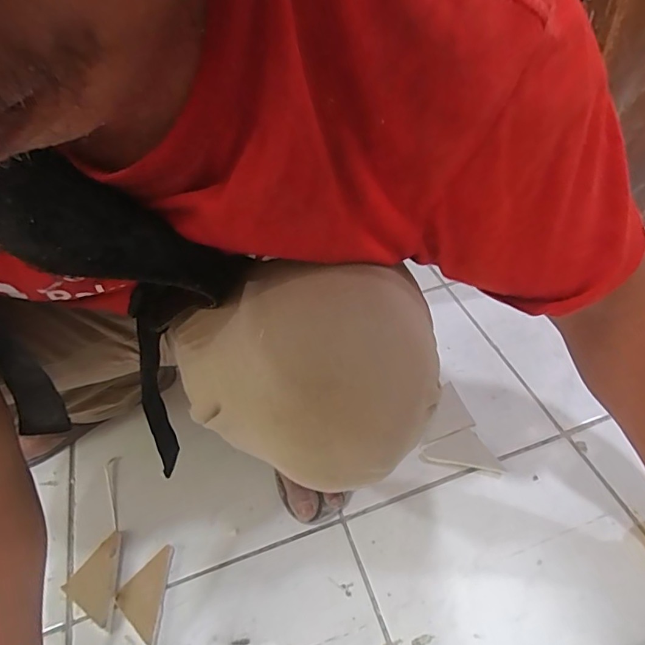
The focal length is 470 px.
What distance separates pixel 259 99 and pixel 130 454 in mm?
530

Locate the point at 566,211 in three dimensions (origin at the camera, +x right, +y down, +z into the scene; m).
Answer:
(0.136, -0.062, 0.265)

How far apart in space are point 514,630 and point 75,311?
0.497 m

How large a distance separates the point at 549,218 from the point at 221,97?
187 mm

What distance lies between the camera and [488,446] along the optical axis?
1.914 feet

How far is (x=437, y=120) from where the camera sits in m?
0.211

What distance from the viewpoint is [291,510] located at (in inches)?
21.09

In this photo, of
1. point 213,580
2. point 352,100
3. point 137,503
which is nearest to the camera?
point 352,100

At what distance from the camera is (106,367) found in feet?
1.523

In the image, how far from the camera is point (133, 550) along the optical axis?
1.705ft

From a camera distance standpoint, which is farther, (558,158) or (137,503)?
(137,503)

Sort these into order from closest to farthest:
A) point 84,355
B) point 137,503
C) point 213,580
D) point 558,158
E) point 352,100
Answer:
point 352,100 → point 558,158 → point 84,355 → point 213,580 → point 137,503

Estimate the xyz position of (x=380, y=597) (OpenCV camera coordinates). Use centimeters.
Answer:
(5.9, 27.9, 47.9)

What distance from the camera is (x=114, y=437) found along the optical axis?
61.4 cm

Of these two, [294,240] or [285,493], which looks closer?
[294,240]

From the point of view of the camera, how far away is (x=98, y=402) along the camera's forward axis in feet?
1.854

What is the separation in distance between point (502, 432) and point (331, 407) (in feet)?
1.457

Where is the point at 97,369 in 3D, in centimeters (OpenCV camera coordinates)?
(-21.8, 4.6, 45.8)

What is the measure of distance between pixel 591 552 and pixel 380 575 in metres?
0.223

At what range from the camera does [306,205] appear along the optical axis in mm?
221

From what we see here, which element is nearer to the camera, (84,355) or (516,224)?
(516,224)

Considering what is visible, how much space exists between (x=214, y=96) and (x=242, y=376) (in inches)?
4.93

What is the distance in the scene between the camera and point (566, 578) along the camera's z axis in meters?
0.477
